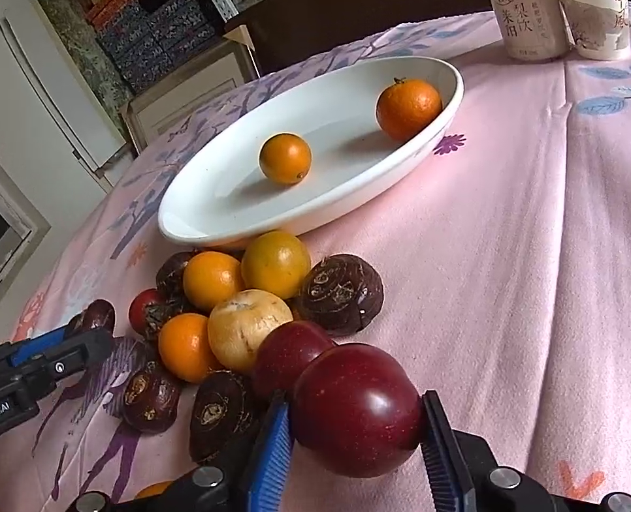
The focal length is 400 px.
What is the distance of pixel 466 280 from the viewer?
0.169m

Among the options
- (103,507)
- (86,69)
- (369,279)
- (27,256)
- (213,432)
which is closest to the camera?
(103,507)

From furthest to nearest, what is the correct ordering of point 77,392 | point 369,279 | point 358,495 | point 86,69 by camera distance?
point 86,69, point 77,392, point 369,279, point 358,495

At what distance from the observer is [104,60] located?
1421 millimetres

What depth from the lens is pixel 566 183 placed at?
0.177 meters

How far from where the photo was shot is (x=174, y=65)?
1411 millimetres

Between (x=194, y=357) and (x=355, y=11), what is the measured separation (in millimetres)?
1170

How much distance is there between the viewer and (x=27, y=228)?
48.32 inches

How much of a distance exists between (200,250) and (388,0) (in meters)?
1.082

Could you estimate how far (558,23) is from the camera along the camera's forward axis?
0.267 m

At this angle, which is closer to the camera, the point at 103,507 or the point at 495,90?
the point at 103,507

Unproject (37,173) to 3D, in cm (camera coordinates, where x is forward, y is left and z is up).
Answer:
(120.2, 102.5, 32.9)

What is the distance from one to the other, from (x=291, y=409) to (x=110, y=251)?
1.312 ft

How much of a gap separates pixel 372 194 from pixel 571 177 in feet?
0.360

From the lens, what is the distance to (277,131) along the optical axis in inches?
15.59

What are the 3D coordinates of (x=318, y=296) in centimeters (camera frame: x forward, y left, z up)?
(17.8, -0.1, -1.8)

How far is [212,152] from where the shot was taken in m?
0.386

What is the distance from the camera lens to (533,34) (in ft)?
0.917

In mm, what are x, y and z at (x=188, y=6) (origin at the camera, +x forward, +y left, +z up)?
(1227, 487, 926)

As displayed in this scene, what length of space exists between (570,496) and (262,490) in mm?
90

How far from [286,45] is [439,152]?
44.11 inches

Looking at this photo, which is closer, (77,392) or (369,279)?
(369,279)

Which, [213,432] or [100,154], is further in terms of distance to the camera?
[100,154]
